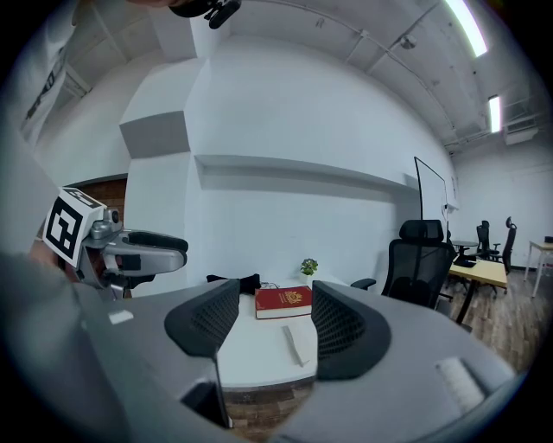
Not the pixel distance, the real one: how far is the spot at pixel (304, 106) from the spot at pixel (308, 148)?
Roughly 0.326 metres in a straight line.
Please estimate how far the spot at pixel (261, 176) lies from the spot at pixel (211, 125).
About 0.411 metres, straight-line.
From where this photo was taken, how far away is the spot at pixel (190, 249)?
Somewhere near 0.575 metres.
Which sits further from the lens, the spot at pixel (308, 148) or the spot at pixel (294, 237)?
Looks like the spot at pixel (294, 237).
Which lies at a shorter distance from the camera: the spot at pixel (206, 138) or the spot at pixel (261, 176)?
I'd say the spot at pixel (206, 138).
